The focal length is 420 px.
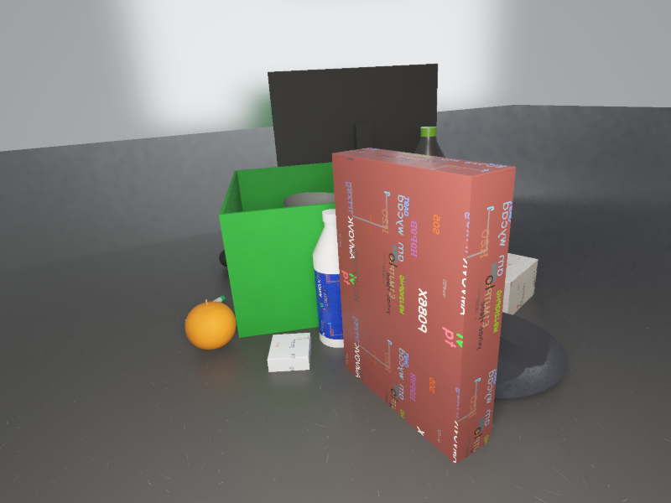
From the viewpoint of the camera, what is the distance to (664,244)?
1.00 m

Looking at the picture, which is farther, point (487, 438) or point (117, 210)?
point (117, 210)

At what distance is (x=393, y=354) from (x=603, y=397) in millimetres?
283

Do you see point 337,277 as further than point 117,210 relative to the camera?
No

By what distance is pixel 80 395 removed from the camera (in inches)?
24.11

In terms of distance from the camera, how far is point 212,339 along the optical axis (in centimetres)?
66.7

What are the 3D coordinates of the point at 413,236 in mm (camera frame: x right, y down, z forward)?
(79, -15, 429)

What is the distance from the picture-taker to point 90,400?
0.60m

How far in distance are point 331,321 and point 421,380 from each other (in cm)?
22.0

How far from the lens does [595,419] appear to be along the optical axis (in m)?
0.51

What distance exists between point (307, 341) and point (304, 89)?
0.88 metres

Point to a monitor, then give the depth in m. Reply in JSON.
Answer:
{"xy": [351, 110], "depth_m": 1.345}

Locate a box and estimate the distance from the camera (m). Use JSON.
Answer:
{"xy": [424, 286], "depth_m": 0.434}

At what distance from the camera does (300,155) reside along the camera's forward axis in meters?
1.33

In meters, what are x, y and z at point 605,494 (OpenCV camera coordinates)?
(0.268, 0.241, 0.421)

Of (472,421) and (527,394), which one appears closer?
(472,421)

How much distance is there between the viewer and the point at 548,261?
3.125 feet

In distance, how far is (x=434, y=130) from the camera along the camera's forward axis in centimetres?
79.6

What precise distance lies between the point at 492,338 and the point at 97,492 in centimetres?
45.2
